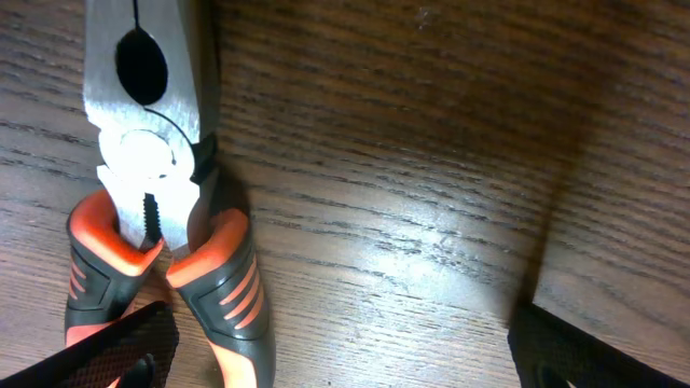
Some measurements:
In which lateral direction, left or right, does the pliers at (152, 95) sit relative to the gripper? left
